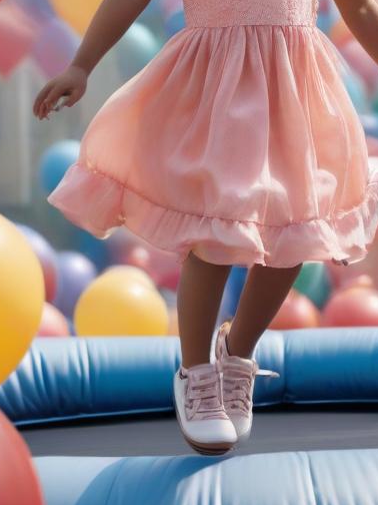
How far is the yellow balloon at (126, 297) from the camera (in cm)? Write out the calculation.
Edge pixels: (74, 311), (168, 311)
Actual span: about 29.4 cm
Apparent span = 168 - 74 = 94 px
Focal length: about 1380 px
Distance from the camera = focal length * actual span / apparent span = 1380 * 29.4 / 94 = 431.6 cm
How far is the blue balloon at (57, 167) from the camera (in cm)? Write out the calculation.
Edge pixels: (78, 141), (43, 190)
Actual span: about 23.7 cm
Apparent span = sqrt((78 - 43)^2 + (190 - 141)^2) = 60 px
Distance from the camera = focal length * actual span / apparent span = 1380 * 23.7 / 60 = 545.1 cm
